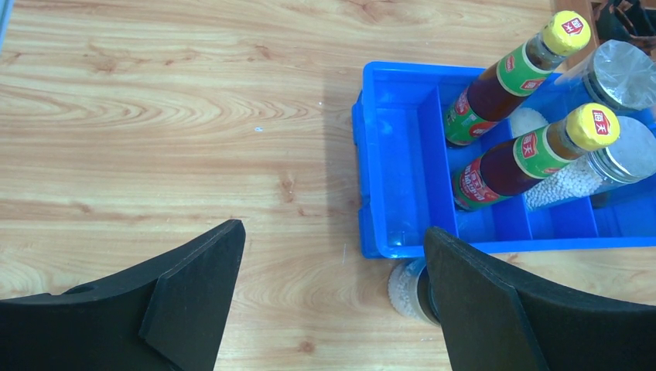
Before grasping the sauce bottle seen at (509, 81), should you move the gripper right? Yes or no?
Yes

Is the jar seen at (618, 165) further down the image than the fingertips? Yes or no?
No.

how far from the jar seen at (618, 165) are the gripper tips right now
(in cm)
About 26.7 cm.

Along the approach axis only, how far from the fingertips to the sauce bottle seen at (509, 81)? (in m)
Roughly 0.184 m ahead of the tips.

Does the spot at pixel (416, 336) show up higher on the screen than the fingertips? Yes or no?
No.

